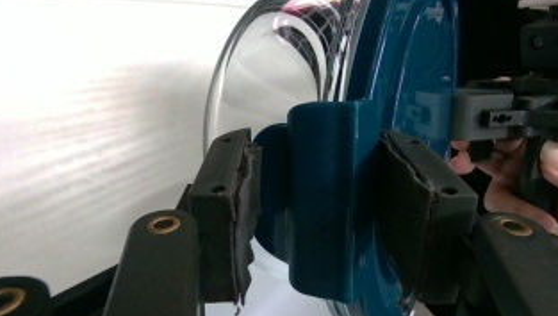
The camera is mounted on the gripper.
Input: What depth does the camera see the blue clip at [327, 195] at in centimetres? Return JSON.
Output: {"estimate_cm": 9.8}
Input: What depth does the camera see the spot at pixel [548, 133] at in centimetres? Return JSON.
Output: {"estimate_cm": 20.3}
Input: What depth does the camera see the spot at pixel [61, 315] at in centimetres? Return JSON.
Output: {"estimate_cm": 6.3}
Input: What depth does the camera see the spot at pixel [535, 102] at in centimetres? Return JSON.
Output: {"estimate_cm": 19.7}
